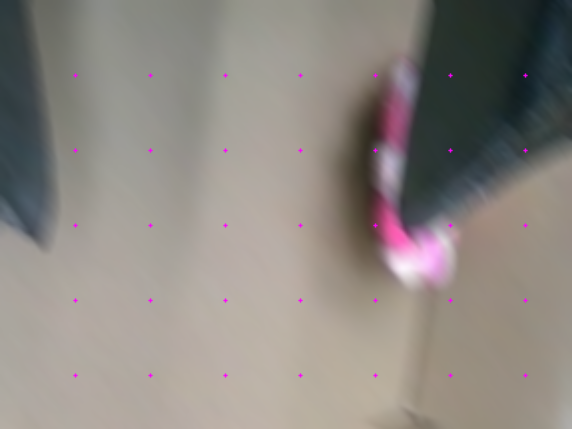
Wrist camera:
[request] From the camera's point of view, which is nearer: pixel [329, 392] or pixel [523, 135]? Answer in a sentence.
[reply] Looking at pixel [329, 392] and pixel [523, 135], what sits nearer the lens is pixel [523, 135].
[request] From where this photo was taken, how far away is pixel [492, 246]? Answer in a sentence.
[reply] Seen from the camera, pixel [492, 246] lies at a depth of 31.6 cm.
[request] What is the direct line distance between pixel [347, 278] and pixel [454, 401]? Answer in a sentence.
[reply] Pixel [347, 278] and pixel [454, 401] are 6.7 cm apart.
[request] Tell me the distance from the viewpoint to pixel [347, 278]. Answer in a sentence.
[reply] Pixel [347, 278] is at a depth of 30.3 cm.
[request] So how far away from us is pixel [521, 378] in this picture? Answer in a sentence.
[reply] The scene depth at pixel [521, 378] is 30.7 cm.
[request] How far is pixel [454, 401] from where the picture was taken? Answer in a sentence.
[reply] Pixel [454, 401] is at a depth of 32.6 cm.
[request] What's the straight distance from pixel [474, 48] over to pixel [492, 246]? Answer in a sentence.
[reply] The distance from pixel [474, 48] to pixel [492, 246] is 21.3 cm.
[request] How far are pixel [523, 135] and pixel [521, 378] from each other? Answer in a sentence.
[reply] From pixel [523, 135] to pixel [521, 378] it is 22.2 cm.
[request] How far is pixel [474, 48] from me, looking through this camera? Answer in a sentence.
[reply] Pixel [474, 48] appears at a camera distance of 11.1 cm.
